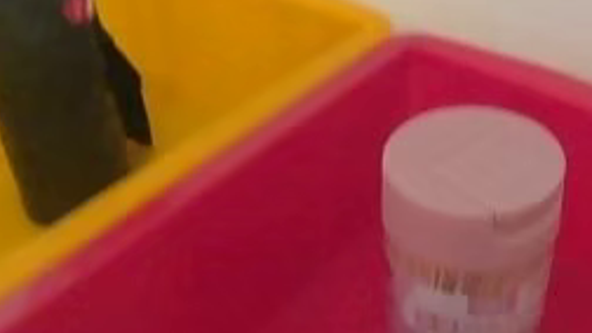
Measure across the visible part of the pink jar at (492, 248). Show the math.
Actual size ≈ 4.4 cm
Edges: (387, 238), (551, 254)
Apparent size = √((551 − 387)² + (254 − 238)²) = 165 px
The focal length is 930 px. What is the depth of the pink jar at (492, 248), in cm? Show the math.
Distance = focal length × actual size ÷ apparent size = 930 × 4.4 ÷ 165 = 24.8 cm
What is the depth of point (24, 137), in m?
0.33
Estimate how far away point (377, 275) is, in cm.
33.1
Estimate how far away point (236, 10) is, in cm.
37.2
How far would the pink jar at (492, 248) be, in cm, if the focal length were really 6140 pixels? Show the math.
Distance = focal length × actual size ÷ apparent size = 6140 × 4.4 ÷ 165 = 163.7 cm
